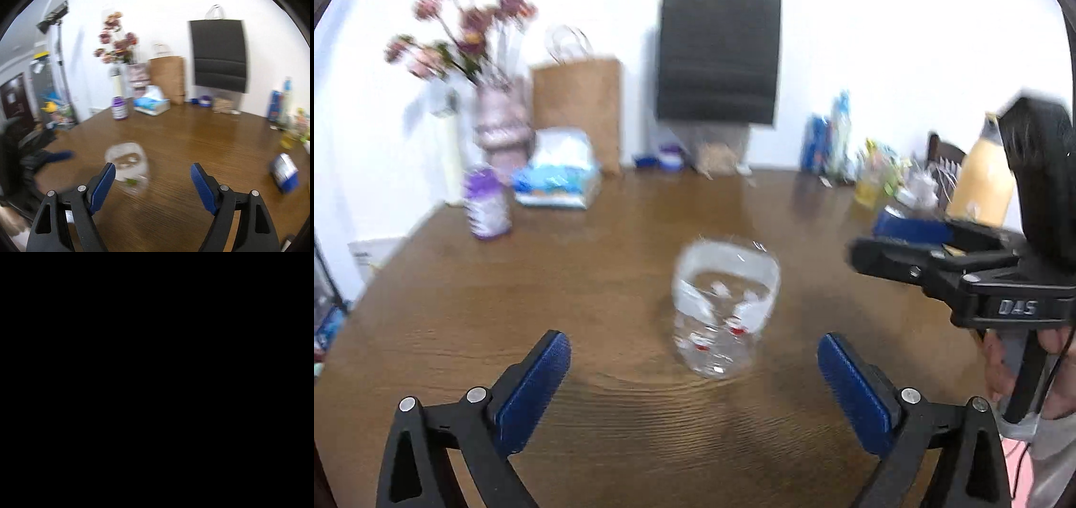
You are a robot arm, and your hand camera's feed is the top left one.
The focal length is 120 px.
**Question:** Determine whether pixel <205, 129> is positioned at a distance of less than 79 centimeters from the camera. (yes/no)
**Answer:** Yes

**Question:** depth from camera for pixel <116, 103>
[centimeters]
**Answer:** 49.0 centimeters

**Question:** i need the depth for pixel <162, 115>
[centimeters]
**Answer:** 52.3 centimeters

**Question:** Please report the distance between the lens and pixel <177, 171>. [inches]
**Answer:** 10.1 inches

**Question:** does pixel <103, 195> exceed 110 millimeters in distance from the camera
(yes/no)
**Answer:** No

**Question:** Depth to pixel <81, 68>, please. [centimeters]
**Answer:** 104.3 centimeters

